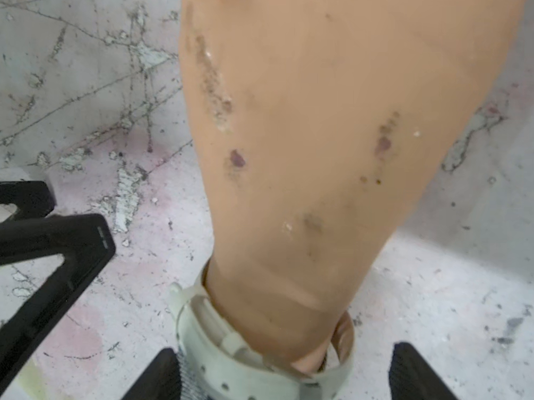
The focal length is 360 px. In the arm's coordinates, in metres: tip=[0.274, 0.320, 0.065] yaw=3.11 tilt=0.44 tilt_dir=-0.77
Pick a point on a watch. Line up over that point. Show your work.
Watch: at (261, 381)
Spot straight below the gripper: (283, 367)
Offset right in the picture ≈ -0.004 m
Offset up in the picture ≈ 0.000 m
Picture right, in the arm's axes = (cos(yaw), sin(yaw)) = (cos(3.11), sin(3.11)) = (-1.000, 0.032)
Picture up, in the arm's axes = (-sin(yaw), cos(yaw)) = (-0.032, -1.000)
Move = offset right × picture right + offset up × picture up = -0.004 × (-1.000, 0.032) + 0.000 × (-0.032, -1.000) = (0.004, 0.000) m
Goal = tip + move = (0.274, 0.320) + (0.004, 0.000) = (0.278, 0.320) m
Length of the move = √(0.004² + 0.000²) = 0.004 m
Already lined up (within 0.02 m)? 0.004 < 0.02, so yes
